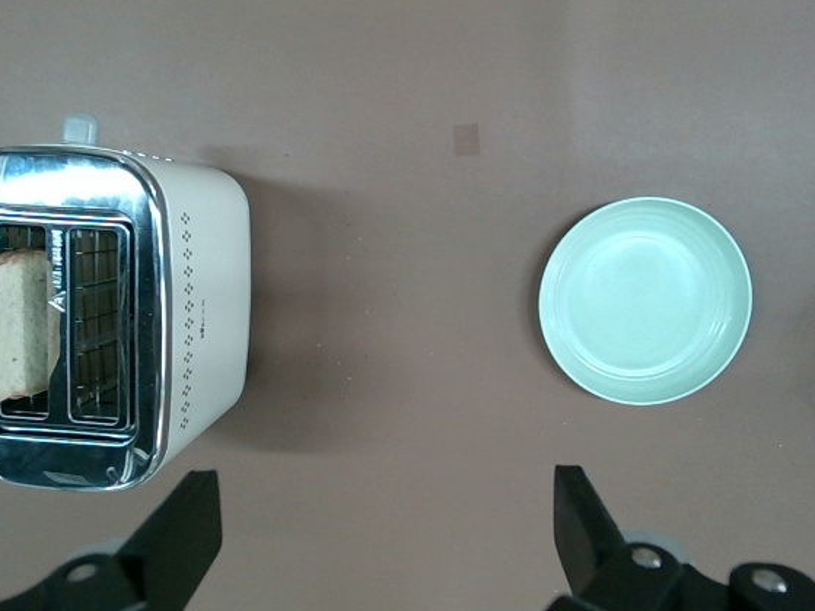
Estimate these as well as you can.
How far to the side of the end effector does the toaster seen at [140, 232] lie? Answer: For the toaster seen at [140, 232]: 185 mm to the left.
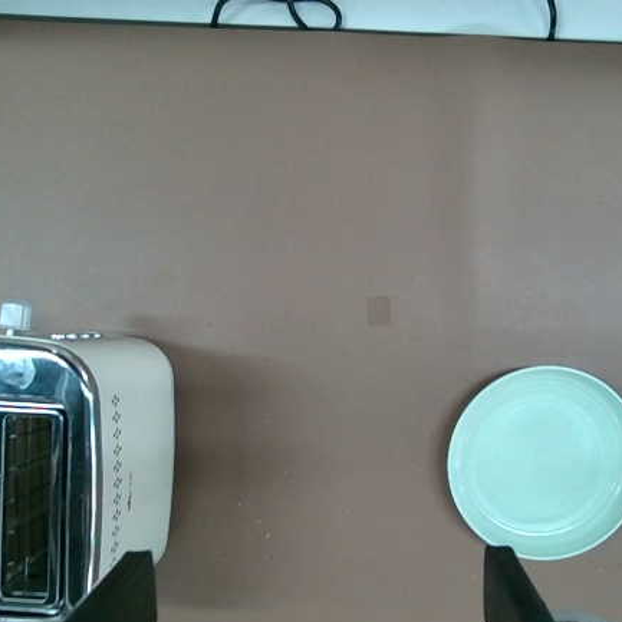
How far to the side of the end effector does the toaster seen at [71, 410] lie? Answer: For the toaster seen at [71, 410]: 199 mm to the left.
